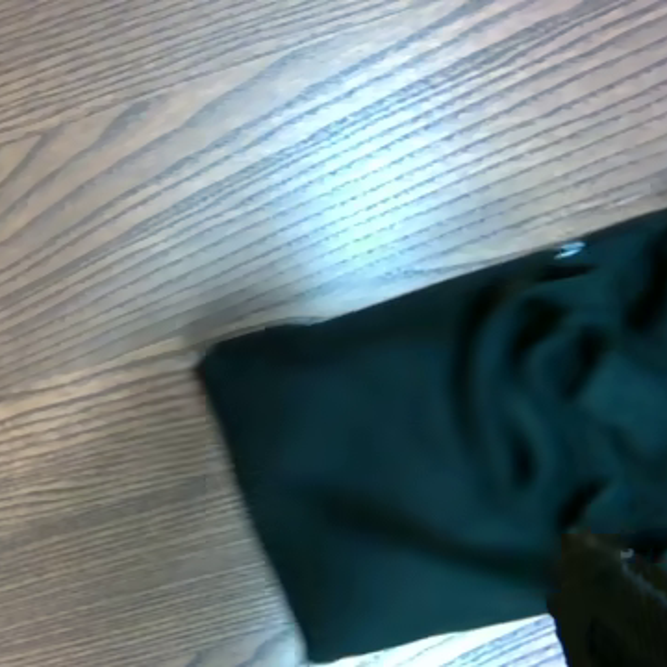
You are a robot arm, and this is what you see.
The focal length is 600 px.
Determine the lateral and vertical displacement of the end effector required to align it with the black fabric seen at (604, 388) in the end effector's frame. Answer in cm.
Right by 16.6 cm, then down by 8.0 cm
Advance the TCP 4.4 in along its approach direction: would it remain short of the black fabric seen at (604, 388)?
Yes
